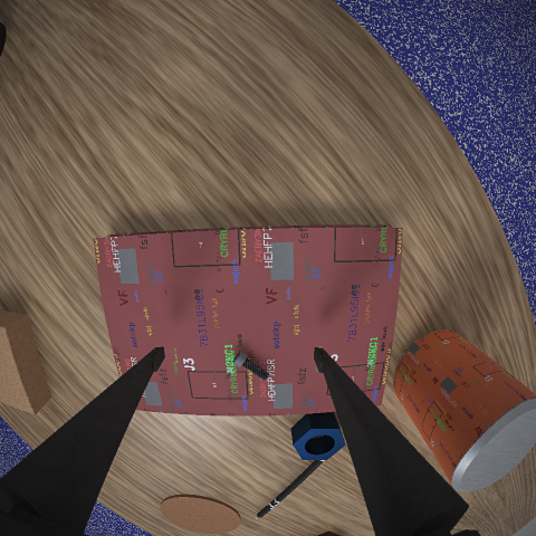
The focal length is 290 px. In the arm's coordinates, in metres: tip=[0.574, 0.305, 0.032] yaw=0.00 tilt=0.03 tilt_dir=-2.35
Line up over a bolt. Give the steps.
Bolt: at (249, 364)
Where the gripper would land: (240, 338)
Offset right in the image ≈ 0.006 m
Offset up in the image ≈ -0.016 m
Image right, in the arm's axes = (cos(yaw), sin(yaw)) = (cos(0.00), sin(0.00)) = (1.000, 0.000)
Image up, in the arm's axes = (-sin(yaw), cos(yaw)) = (0.000, 1.000)
Move = offset right · image right + offset up · image up = 0.006 · (1.000, 0.000) + (-0.016) · (0.000, 1.000) = (0.006, -0.016) m
Goal = tip + move = (0.574, 0.305) + (0.006, -0.016) = (0.580, 0.289) m
Length of the move = √(0.006² + (-0.016)²) = 0.017 m
Lined up to begin with (within 0.02 m)? 0.017 < 0.02, so yes
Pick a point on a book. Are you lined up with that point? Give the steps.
Book: at (251, 313)
Where the gripper would land: (240, 338)
Offset right in the image ≈ 0.007 m
Offset up in the image ≈ 0.017 m
Image right, in the arm's axes = (cos(yaw), sin(yaw)) = (cos(0.00), sin(0.00)) = (1.000, 0.000)
Image up, in the arm's axes = (-sin(yaw), cos(yaw)) = (0.000, 1.000)
Move = offset right · image right + offset up · image up = 0.007 · (1.000, 0.000) + 0.017 · (0.000, 1.000) = (0.007, 0.017) m
Goal = tip + move = (0.574, 0.305) + (0.007, 0.017) = (0.581, 0.322) m
Length of the move = √(0.007² + 0.017²) = 0.018 m
Lined up (within 0.02 m)? 0.018 < 0.02, so yes
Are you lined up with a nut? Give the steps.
Nut: at (321, 443)
Where the gripper would land: (240, 338)
Offset right in the image ≈ 0.065 m
Offset up in the image ≈ -0.111 m
Image right, in the arm's axes = (cos(yaw), sin(yaw)) = (cos(0.00), sin(0.00)) = (1.000, 0.000)
Image up, in the arm's axes = (-sin(yaw), cos(yaw)) = (0.000, 1.000)
Move = offset right · image right + offset up · image up = 0.065 · (1.000, 0.000) + (-0.111) · (0.000, 1.000) = (0.065, -0.111) m
Goal = tip + move = (0.574, 0.305) + (0.065, -0.111) = (0.639, 0.194) m
Length of the move = √(0.065² + (-0.111)²) = 0.129 m
Lined up (within 0.02 m)? 0.129 ≥ 0.02, so no
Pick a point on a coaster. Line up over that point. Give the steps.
Coaster: at (200, 514)
Where the gripper would land: (240, 338)
Offset right in the image ≈ -0.057 m
Offset up in the image ≈ -0.251 m
Image right, in the arm's axes = (cos(yaw), sin(yaw)) = (cos(0.00), sin(0.00)) = (1.000, 0.000)
Image up, in the arm's axes = (-sin(yaw), cos(yaw)) = (0.000, 1.000)
Move = offset right · image right + offset up · image up = -0.057 · (1.000, 0.000) + (-0.251) · (0.000, 1.000) = (-0.057, -0.251) m
Goal = tip + move = (0.574, 0.305) + (-0.057, -0.251) = (0.517, 0.054) m
Length of the move = √((-0.057)² + (-0.251)²) = 0.257 m
Lined up to begin with (within 0.02 m)? 0.257 ≥ 0.02, so no
